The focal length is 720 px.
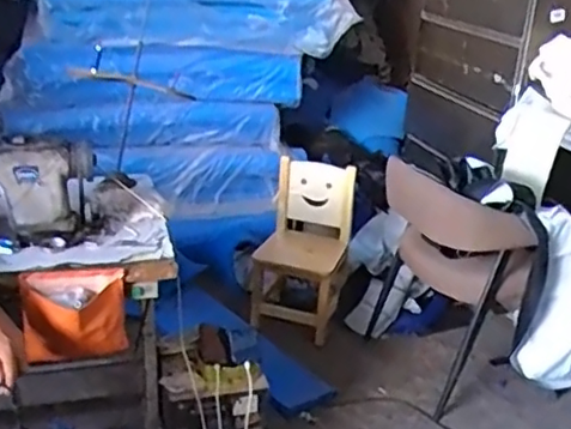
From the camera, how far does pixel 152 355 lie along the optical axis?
199.0cm

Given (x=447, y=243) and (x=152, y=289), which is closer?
(x=152, y=289)

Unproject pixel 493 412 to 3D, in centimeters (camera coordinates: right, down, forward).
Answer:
(70.4, 67.0, 242.8)

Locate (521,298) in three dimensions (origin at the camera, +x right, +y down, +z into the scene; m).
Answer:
(0.750, 0.269, 2.298)

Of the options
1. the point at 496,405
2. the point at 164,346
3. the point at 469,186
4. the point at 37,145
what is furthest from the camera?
the point at 496,405

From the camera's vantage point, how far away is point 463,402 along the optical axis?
2.440 m

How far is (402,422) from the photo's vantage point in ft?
7.633

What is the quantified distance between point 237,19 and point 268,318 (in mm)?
1179

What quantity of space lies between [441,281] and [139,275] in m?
1.224

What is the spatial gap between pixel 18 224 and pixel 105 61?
122.7cm

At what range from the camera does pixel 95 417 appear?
2.122 meters

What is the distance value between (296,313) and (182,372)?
2.844 ft

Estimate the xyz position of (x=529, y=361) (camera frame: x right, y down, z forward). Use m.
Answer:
(0.787, 0.473, 2.323)

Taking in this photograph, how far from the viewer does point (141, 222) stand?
169.4 cm

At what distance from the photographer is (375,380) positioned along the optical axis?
2680 mm

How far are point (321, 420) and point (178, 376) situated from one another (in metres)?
0.582

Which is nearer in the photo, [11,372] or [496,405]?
[11,372]

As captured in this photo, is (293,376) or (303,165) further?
(303,165)

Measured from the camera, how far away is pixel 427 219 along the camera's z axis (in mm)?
2304

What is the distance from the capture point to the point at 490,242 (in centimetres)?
218.1

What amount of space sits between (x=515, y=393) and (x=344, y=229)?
878 millimetres

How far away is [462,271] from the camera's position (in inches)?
89.69

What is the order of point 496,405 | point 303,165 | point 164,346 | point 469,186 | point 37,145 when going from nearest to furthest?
point 37,145
point 164,346
point 469,186
point 496,405
point 303,165
